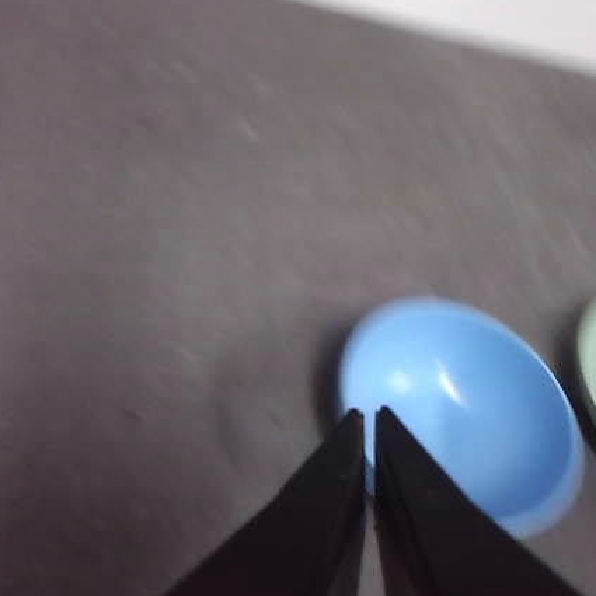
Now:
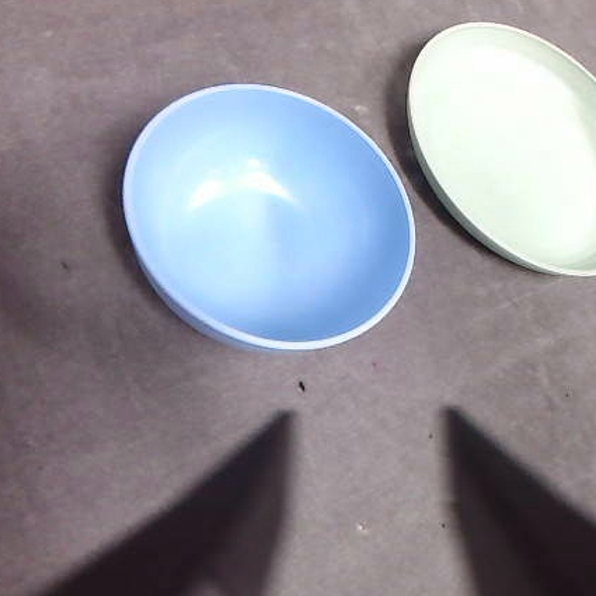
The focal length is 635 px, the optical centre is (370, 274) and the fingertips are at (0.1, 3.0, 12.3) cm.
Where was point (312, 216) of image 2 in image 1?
[480, 423]
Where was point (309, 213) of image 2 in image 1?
[478, 420]
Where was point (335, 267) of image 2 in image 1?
[494, 466]
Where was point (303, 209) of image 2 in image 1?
[474, 416]
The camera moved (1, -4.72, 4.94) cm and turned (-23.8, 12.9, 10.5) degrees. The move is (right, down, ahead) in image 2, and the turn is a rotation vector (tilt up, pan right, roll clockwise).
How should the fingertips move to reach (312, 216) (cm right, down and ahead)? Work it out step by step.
Match in image 1: (480, 423)
Lens distortion: small
With the camera's turn undone = (480, 423) rotated by (23.8, -12.9, -10.5) degrees = (335, 146)
Disparity in y = 146 - 216 = -70 px
Pixels from centre = 146 - 274 = -128 px
Depth = (focal length × move down - pixels from centre × move ahead) / disparity = (635 × (-4.72) - (-128) × 4.94) / (-70) = (-2997.2 - (-632.32)) / (-70) = -2364.88 / (-70) = 33.8 cm
Right of the camera = (x - centre x) × depth / focal length = (312 - 370) × 33.8 / 635 = -3.1 cm
Down from the camera = (y - centre y) × depth / focal length = (216 - 274) × 33.8 / 635 = -3.1 cm
Offset = (right, down, depth) - fingertips = (-3.1, -3.1, 33.8) - (0.1, 3.0, 12.3) = (-3.2, -6.1, 21.5) cm
Would closing now pinch that exact spot? no
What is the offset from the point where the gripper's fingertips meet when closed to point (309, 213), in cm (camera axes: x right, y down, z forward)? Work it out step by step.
Match in image 1: (478, 420)
Lens distortion: small
With the camera's turn undone = (478, 420) rotated by (23.8, -12.9, -10.5) degrees = (333, 144)
Disparity in y = 144 - 213 = -69 px
Pixels from centre = 144 - 274 = -130 px
Depth = (focal length × move down - pixels from centre × move ahead) / disparity = (635 × (-4.72) - (-130) × 4.94) / (-69) = (-2997.2 - (-642.2)) / (-69) = -2355 / (-69) = 34.1 cm
Right of the camera = (x - centre x) × depth / focal length = (309 - 370) × 34.1 / 635 = -3.3 cm
Down from the camera = (y - centre y) × depth / focal length = (213 - 274) × 34.1 / 635 = -3.3 cm
Offset = (right, down, depth) - fingertips = (-3.3, -3.3, 34.1) - (0.1, 3.0, 12.3) = (-3.4, -6.3, 21.8) cm
Would closing now pinch that exact spot? no
